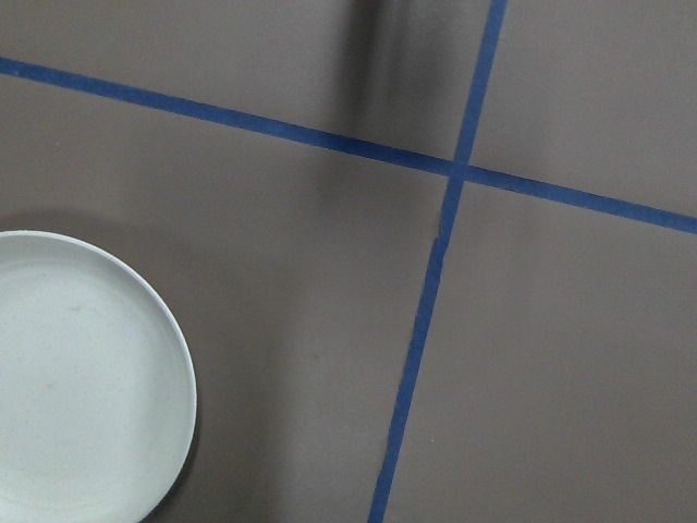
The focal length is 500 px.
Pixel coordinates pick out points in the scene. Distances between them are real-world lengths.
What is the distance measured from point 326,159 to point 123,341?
0.177 metres

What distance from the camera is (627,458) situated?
13.32 inches

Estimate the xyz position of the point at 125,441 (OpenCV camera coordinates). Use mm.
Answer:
(-148, 120, 332)

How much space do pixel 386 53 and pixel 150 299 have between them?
215mm

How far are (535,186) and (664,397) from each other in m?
0.166

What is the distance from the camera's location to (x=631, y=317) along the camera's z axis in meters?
0.332

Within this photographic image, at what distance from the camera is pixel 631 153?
0.325m

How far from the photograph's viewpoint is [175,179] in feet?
1.072

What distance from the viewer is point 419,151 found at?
12.82 inches

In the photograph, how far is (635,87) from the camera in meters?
0.323

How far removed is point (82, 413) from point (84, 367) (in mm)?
31

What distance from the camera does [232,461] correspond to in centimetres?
34.0

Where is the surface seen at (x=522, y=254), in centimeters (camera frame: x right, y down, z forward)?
(11.3, -0.4, 33.0)

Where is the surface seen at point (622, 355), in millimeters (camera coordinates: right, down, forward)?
(181, 64, 334)

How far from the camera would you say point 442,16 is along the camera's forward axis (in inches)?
12.61

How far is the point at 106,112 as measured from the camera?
1.062 ft

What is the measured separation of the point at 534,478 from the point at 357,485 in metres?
0.119

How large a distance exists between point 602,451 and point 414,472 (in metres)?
0.127
